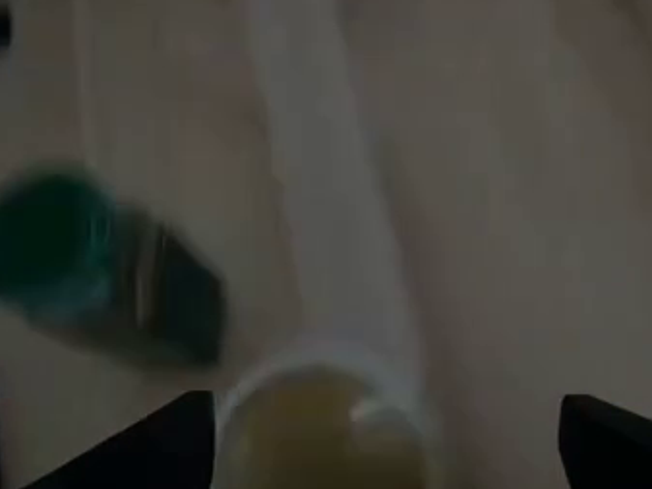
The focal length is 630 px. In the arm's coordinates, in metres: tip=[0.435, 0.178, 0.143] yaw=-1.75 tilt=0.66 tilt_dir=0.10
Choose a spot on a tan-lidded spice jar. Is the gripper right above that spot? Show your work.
Tan-lidded spice jar: pixel (324, 478)
Going straight down, the gripper lands at: (420, 433)
Offset right in the picture ≈ -0.023 m
Offset up in the picture ≈ -0.010 m
Picture right, in the arm's axes = (cos(yaw), sin(yaw)) = (cos(-1.75), sin(-1.75)) = (-0.178, -0.984)
Picture up, in the arm's axes = (-sin(yaw), cos(yaw)) = (0.984, -0.178)
Move = offset right × picture right + offset up × picture up = -0.023 × (-0.178, -0.984) + (-0.010) × (0.984, -0.178) = (-0.006, 0.024) m
Target = tip + move = (0.435, 0.178) + (-0.006, 0.024) = (0.429, 0.202) m
Length of the move = √((-0.006)² + 0.024²) = 0.025 m
Lined up (within 0.02 m)? 0.025 ≥ 0.02, so no
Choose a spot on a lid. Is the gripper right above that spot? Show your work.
Lid: pixel (43, 240)
Going straight down, the gripper lands at: (420, 433)
Offset right in the picture ≈ -0.109 m
Offset up in the picture ≈ 0.057 m
Picture right, in the arm's axes = (cos(yaw), sin(yaw)) = (cos(-1.75), sin(-1.75)) = (-0.178, -0.984)
Picture up, in the arm's axes = (-sin(yaw), cos(yaw)) = (0.984, -0.178)
Move = offset right × picture right + offset up × picture up = -0.109 × (-0.178, -0.984) + 0.057 × (0.984, -0.178) = (0.075, 0.097) m
Target = tip + move = (0.435, 0.178) + (0.075, 0.097) = (0.510, 0.275) m
Length of the move = √(0.075² + 0.097²) = 0.123 m
Lined up (within 0.02 m)? 0.123 ≥ 0.02, so no
